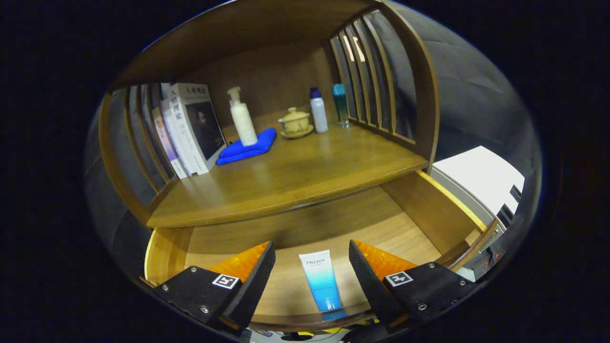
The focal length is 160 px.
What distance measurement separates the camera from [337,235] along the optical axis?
242mm

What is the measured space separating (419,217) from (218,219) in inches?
12.05

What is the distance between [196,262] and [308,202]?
0.309m

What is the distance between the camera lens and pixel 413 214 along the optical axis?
0.719ft

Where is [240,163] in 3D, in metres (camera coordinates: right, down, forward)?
(-0.150, -0.036, 0.314)

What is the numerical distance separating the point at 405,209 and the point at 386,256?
0.601ft

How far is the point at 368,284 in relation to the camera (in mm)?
75

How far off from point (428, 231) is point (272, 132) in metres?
0.460

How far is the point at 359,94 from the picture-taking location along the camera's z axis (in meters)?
0.329

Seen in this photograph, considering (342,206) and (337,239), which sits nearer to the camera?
(337,239)

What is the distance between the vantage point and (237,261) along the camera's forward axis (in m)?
0.096

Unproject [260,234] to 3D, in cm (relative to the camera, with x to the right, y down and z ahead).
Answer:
(-9.4, 12.5, 27.2)

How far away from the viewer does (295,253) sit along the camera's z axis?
22.6 cm

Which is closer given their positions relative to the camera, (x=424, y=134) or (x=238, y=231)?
(x=424, y=134)

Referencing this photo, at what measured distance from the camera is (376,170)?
0.201 metres

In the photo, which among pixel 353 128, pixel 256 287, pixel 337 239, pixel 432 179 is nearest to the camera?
pixel 256 287

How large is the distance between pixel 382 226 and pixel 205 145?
1.419 feet

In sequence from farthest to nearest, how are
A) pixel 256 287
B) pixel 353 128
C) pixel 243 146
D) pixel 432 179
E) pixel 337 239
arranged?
pixel 353 128 → pixel 243 146 → pixel 337 239 → pixel 432 179 → pixel 256 287

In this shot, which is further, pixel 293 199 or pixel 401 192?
pixel 401 192

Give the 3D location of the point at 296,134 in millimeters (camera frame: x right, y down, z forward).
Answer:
(-32, -119, 360)

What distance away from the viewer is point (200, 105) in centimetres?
29.4

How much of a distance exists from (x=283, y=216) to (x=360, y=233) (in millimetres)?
154

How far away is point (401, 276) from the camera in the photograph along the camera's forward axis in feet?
0.200
